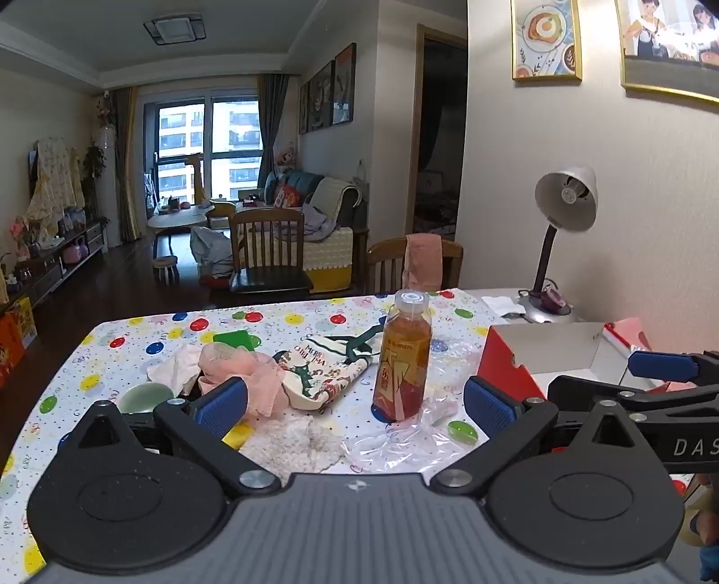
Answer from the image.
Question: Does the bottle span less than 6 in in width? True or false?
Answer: true

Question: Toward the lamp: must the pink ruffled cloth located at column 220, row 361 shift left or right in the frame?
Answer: right

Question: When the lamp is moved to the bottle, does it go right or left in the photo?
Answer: left

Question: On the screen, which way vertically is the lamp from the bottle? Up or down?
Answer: up

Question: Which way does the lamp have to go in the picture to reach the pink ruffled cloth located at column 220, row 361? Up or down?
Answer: down

